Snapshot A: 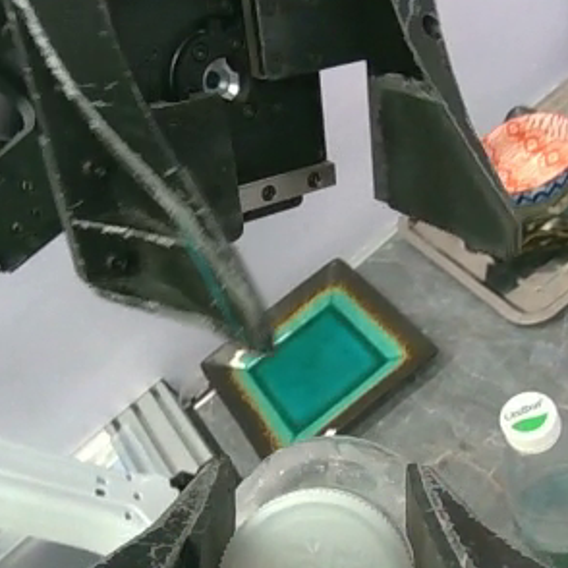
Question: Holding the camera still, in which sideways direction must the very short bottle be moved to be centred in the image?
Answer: left

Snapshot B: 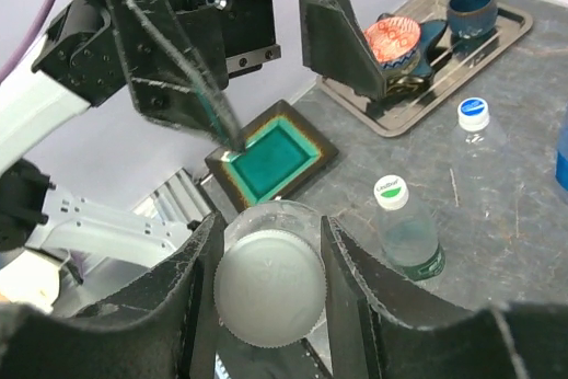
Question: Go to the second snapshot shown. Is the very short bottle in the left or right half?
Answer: right

